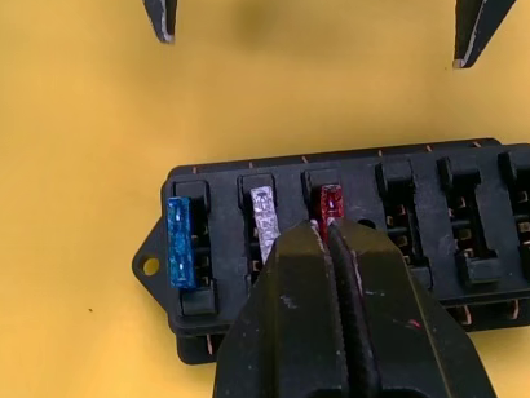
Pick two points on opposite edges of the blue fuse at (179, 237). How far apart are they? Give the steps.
Actual size ~ 2.0 cm
Endpoints: (176, 197), (183, 288)
Size in the image = sqrt((183 - 176)**2 + (288 - 197)**2) = 91 px
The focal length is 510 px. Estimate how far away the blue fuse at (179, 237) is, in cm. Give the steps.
Depth = focal length * actual size / size in the image = 510 * 2.0 / 91 = 11.2 cm
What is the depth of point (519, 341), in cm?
13.5
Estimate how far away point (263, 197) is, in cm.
11.4
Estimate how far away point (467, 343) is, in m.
0.066
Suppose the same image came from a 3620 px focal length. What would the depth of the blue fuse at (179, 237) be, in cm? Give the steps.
Depth = focal length * actual size / size in the image = 3620 * 2.0 / 91 = 79.6 cm
